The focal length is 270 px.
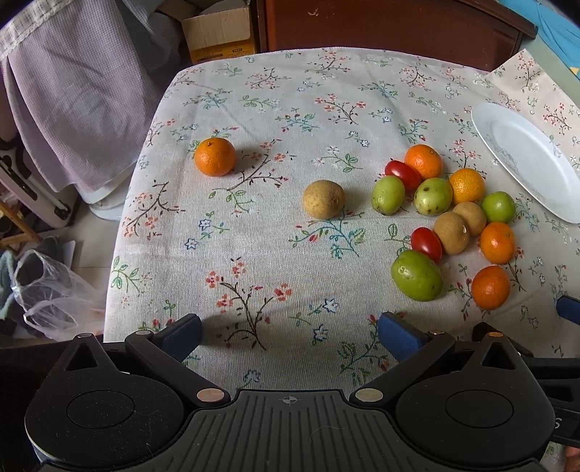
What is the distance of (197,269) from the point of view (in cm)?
17.1

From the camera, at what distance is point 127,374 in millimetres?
61

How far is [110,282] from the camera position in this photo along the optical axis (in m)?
0.168

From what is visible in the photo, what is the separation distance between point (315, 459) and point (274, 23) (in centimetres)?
42.2

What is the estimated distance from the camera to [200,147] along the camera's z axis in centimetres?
19.3

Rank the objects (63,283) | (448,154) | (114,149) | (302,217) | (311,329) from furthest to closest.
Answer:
(114,149)
(63,283)
(448,154)
(302,217)
(311,329)

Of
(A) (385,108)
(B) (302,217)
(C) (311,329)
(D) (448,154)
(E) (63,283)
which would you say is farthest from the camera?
(E) (63,283)

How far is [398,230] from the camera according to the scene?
182mm

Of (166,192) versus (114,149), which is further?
(114,149)

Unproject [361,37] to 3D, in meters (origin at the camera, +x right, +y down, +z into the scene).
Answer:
(0.103, -0.312, 0.295)

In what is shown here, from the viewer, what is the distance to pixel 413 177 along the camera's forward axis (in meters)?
0.190

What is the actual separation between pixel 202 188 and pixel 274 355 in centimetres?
13.8

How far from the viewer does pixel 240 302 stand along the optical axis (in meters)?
0.161

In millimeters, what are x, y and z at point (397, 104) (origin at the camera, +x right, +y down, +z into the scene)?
(122, -168, 261)

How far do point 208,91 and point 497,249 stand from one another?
336 millimetres

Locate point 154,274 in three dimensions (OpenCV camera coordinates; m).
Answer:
(-0.093, 0.016, 0.167)

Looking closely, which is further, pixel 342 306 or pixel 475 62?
pixel 475 62

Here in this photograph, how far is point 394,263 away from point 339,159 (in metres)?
0.107

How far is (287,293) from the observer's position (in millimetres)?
163

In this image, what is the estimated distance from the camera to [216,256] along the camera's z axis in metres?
0.175

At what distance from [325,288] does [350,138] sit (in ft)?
0.480

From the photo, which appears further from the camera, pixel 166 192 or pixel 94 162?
pixel 94 162

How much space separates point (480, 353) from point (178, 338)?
123 millimetres
